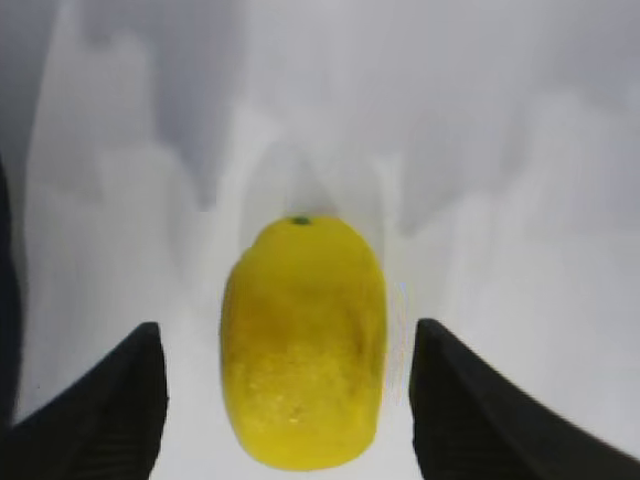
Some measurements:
Prompt: How long is a straight line from the fingertips to the lemon, in cm?
Response: approximately 1.7 cm

